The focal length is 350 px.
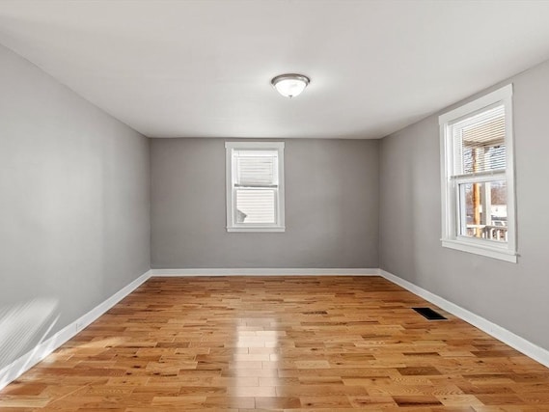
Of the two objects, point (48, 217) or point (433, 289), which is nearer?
point (48, 217)

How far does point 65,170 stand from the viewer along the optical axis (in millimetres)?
3213

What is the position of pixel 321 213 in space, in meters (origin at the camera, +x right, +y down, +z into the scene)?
(0.82, 0.13, 6.07)

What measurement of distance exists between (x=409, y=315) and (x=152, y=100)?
370cm

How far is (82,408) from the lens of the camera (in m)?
2.14

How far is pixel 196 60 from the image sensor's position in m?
2.69

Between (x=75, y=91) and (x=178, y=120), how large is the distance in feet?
4.50

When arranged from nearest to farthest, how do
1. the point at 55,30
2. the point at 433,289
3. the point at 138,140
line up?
the point at 55,30, the point at 433,289, the point at 138,140

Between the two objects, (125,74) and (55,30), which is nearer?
(55,30)

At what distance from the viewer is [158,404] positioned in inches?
86.7

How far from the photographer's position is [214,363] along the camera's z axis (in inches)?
109

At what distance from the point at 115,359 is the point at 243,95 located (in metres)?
2.72

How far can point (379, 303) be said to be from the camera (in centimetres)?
444

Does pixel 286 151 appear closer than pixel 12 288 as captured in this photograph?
No

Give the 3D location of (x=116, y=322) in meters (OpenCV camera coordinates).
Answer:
(-1.70, 1.26, 3.67)

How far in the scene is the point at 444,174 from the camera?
13.7ft

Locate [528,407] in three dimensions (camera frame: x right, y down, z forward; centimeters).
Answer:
(159, 127, 224)

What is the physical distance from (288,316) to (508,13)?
127 inches

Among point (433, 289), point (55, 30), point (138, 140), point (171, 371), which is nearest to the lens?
point (55, 30)

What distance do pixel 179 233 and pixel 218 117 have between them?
2339 millimetres

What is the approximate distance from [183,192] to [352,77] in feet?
12.0

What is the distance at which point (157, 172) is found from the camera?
583 centimetres

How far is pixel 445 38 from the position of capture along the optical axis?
7.93ft
